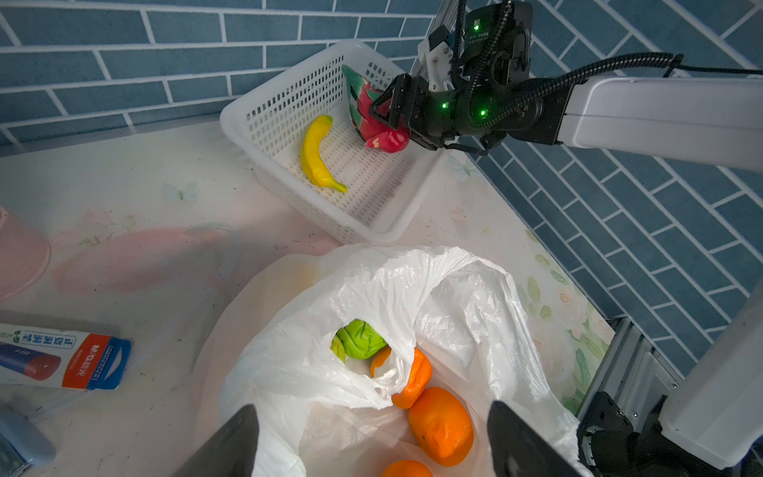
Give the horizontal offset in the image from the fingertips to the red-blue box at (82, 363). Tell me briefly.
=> Roughly 282 millimeters to the left.
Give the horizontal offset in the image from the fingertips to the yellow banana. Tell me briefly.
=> Roughly 93 millimeters to the left.
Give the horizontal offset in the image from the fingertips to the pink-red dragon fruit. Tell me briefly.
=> Roughly 1 millimeter to the left.
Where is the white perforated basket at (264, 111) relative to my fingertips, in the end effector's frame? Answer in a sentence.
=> Go 154 millimeters to the left, 88 millimeters up and 362 millimeters forward.
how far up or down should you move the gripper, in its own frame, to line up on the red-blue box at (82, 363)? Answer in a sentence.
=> For the arm to point straight at the red-blue box at (82, 363), its up/down shift in the end effector's frame is 115 millimeters down.
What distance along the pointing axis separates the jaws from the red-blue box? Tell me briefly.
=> Roughly 125 millimeters.
